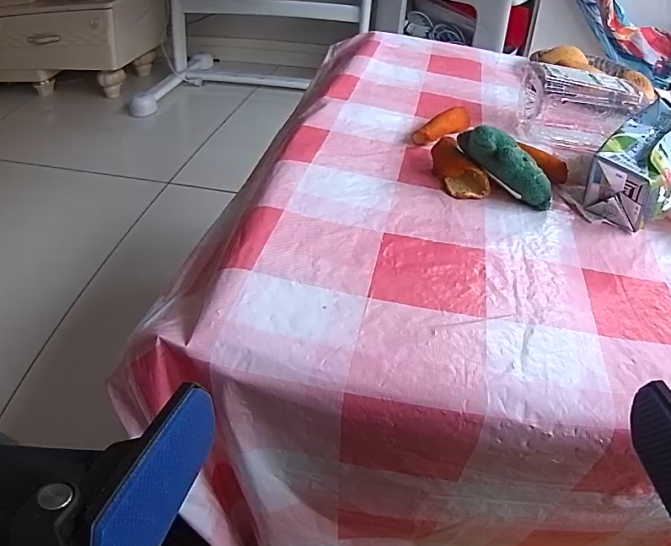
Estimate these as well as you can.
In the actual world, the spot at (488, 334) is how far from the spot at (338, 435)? approximately 3.1in
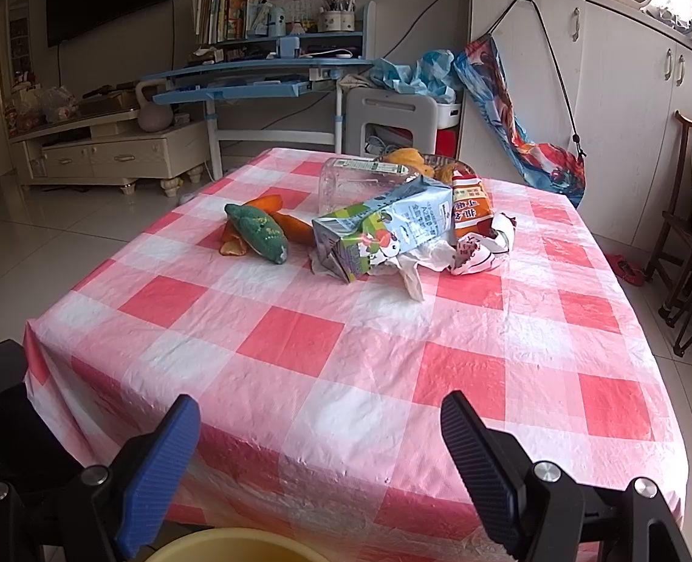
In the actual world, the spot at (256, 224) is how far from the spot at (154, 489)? approximately 9.9in
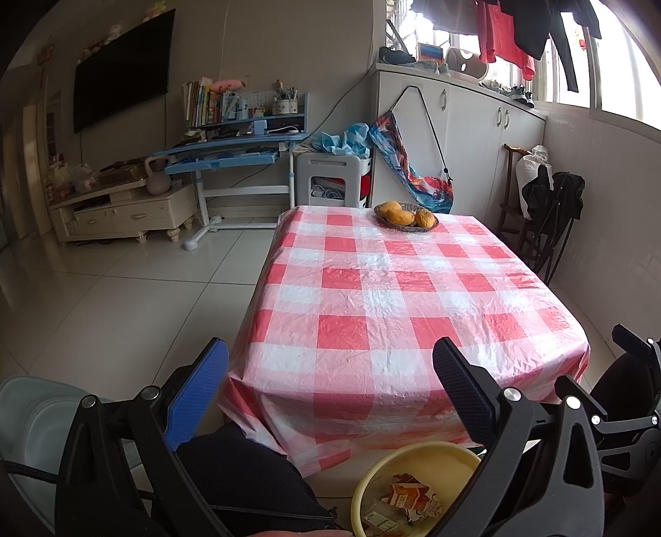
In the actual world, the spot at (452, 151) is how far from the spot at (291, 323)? approximately 55.1in
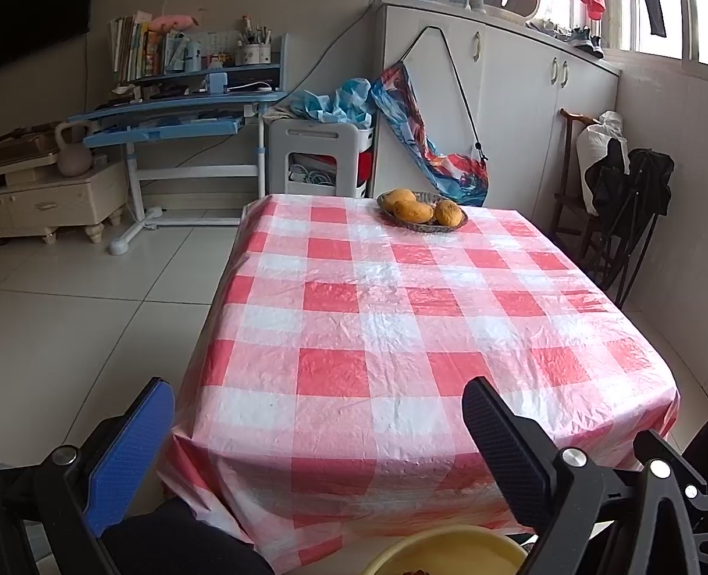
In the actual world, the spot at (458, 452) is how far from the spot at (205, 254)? approximately 49.2in
